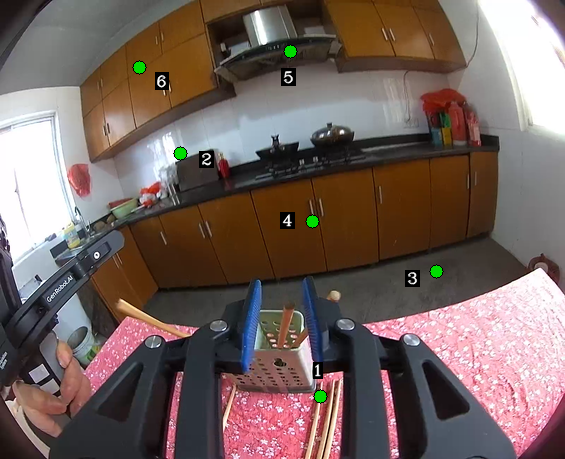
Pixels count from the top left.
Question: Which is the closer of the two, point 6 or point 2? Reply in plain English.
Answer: Point 6, it seems.

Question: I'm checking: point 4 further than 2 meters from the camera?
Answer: No.

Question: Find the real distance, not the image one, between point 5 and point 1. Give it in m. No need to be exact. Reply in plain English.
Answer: roughly 1.7 meters

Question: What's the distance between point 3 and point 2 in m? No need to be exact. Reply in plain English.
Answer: ~2.4 meters

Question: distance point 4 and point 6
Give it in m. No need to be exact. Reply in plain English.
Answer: Close to 2.0 meters.

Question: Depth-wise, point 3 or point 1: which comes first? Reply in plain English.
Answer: Closer: point 1

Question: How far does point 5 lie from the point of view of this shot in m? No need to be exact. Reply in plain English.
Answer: Roughly 1.1 meters.

